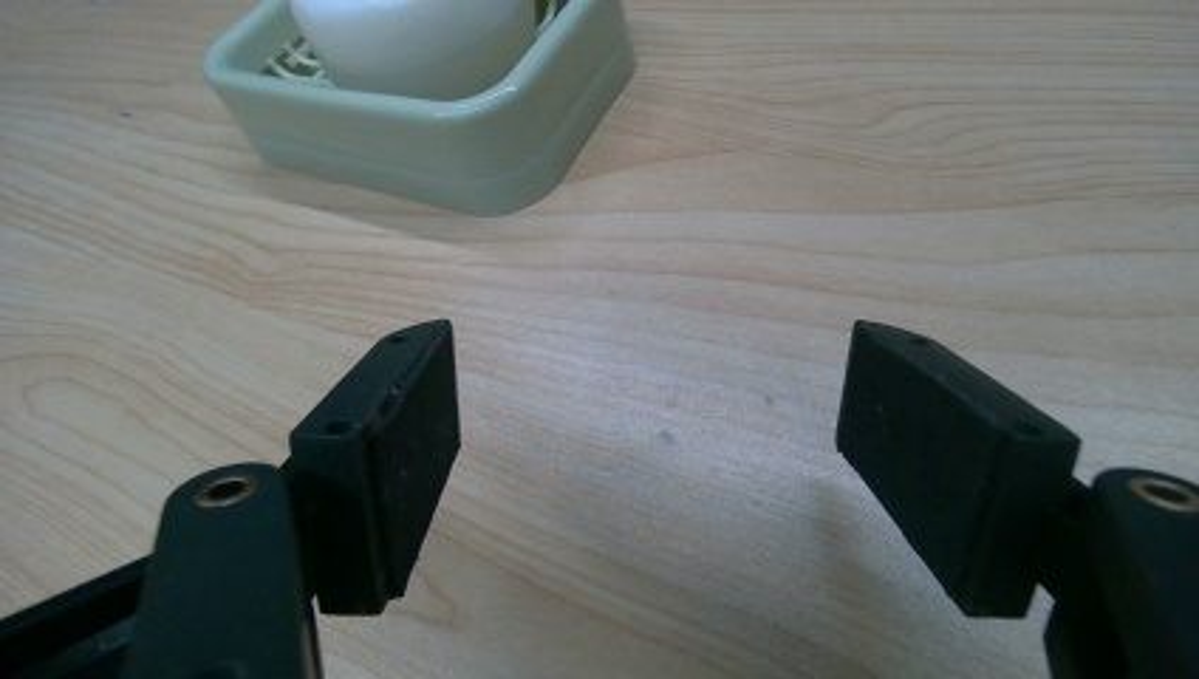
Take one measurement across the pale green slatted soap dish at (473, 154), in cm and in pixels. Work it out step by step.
Real size ≈ 11.7 cm
Opposite edges: (230, 107), (606, 107)
Apparent size = 606 - 230 = 376 px
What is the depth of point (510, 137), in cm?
15.7
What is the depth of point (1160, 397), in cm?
11.5
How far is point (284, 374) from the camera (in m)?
0.16
